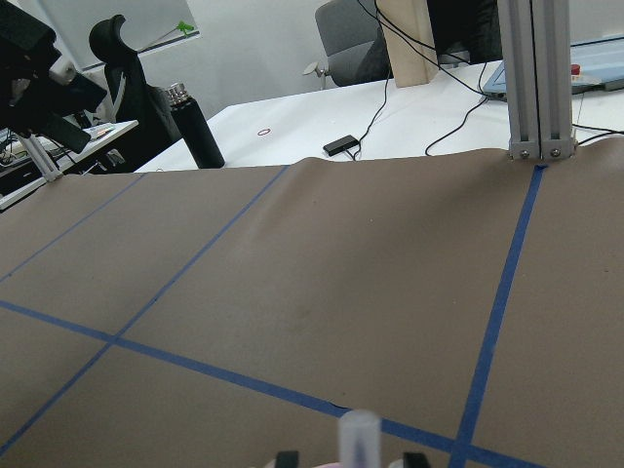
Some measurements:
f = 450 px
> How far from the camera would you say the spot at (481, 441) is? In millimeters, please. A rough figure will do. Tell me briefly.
That's 294 mm.
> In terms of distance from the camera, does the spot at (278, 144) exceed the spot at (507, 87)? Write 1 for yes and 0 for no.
1
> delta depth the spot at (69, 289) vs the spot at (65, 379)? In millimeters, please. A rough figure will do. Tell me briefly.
The spot at (69, 289) sits 177 mm further back.
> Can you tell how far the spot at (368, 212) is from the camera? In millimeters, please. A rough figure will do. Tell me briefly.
Maybe 568 mm.
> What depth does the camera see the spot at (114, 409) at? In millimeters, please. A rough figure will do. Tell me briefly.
Close to 429 mm.
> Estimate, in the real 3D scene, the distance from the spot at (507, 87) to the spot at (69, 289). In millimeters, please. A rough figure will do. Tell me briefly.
Around 649 mm.
